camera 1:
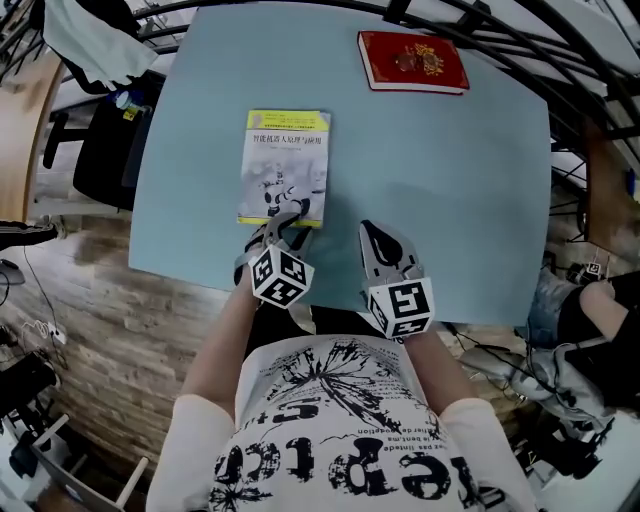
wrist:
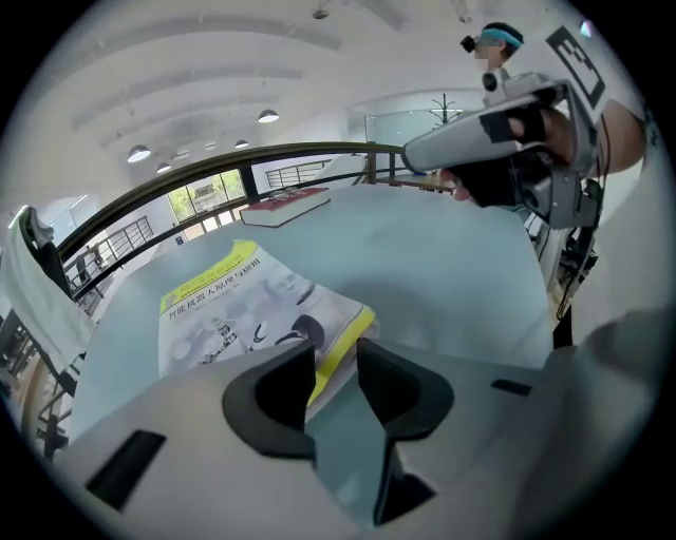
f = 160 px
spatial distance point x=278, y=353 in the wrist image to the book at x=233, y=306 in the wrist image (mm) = 123
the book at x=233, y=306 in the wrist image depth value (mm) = 161
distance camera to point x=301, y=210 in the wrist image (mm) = 458
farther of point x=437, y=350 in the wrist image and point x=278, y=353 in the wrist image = point x=437, y=350 in the wrist image
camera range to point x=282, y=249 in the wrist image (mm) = 290
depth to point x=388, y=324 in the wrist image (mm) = 145
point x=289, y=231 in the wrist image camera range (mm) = 361
